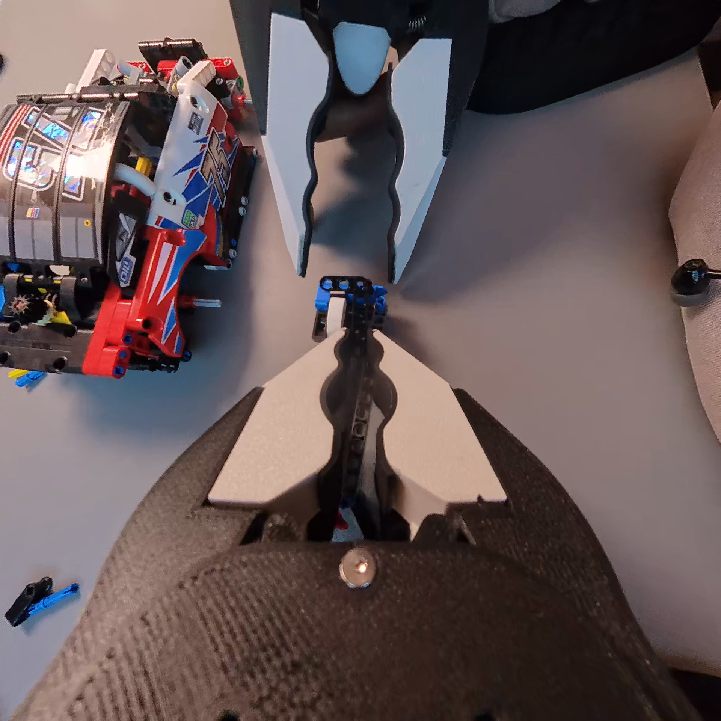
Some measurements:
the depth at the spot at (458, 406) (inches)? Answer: Roughly 3.5in from the viewpoint.
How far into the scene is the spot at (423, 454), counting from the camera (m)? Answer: Around 0.074m.
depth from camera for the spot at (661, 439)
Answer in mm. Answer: Approximately 153mm.
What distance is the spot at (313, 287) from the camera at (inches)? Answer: About 7.6in.
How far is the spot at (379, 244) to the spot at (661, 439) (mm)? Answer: 185mm or so.
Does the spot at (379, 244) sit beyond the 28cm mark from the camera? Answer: No
